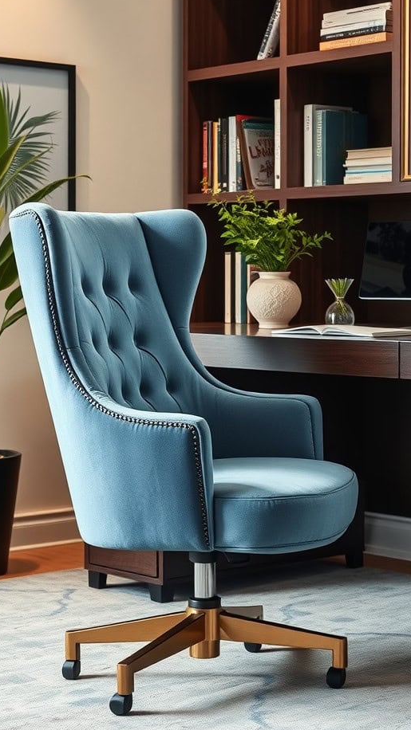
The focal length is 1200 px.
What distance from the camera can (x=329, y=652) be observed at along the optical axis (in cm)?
267

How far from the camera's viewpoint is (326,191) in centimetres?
371

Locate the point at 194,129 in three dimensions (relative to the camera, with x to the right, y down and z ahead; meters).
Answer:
(-0.04, -0.83, 4.21)

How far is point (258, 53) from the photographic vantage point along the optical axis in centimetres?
432

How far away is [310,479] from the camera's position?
236cm

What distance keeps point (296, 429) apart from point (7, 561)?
47.7 inches

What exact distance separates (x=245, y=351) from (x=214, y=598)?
0.96m

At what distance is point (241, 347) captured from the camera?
10.7ft

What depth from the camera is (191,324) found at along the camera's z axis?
157 inches

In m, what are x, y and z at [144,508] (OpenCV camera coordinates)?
(-0.12, 0.27, 2.25)

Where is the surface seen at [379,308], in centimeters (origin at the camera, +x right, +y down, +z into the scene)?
(58, -19, 398)

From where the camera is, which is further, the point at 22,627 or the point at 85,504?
the point at 22,627

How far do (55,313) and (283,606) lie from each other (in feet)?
3.71

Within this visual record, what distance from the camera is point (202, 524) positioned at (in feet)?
7.29

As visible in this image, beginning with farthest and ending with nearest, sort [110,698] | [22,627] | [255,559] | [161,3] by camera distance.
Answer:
[161,3]
[255,559]
[22,627]
[110,698]

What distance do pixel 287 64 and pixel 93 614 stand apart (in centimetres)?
185

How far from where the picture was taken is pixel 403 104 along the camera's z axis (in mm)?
3440

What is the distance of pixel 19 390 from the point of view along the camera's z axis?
384cm

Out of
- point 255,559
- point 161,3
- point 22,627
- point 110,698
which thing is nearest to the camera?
point 110,698

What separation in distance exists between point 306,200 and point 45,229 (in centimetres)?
168

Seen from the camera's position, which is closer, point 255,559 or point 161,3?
point 255,559

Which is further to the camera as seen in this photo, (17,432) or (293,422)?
(17,432)

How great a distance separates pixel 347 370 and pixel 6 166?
1182 millimetres
